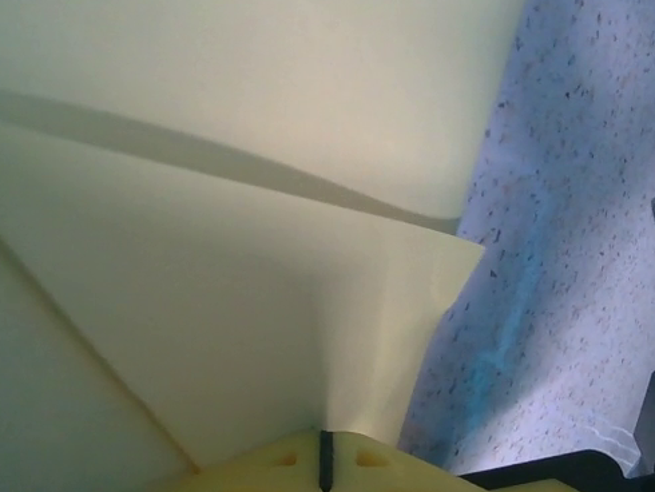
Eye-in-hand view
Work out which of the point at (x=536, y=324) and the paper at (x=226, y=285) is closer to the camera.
paper at (x=226, y=285)
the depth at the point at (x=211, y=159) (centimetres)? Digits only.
6.3
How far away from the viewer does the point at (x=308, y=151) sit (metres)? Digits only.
0.074
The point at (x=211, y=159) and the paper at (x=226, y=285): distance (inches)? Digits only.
0.7
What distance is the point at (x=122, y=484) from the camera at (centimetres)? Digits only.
6.6
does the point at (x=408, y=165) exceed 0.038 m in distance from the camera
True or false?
True.
